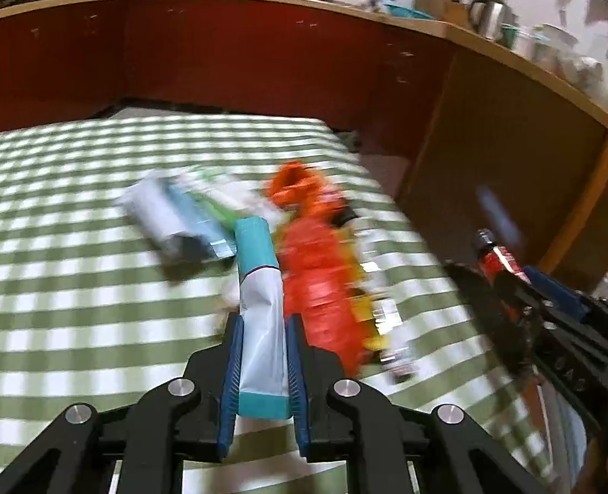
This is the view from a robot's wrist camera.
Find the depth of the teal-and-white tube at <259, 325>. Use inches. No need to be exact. approx. 5 in
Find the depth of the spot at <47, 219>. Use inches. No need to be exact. approx. 8 in
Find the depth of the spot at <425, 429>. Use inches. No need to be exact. approx. 3 in
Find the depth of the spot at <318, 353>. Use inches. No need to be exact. approx. 4 in
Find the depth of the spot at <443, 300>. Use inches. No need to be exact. approx. 9 in
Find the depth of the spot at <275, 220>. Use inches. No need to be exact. approx. 10 in
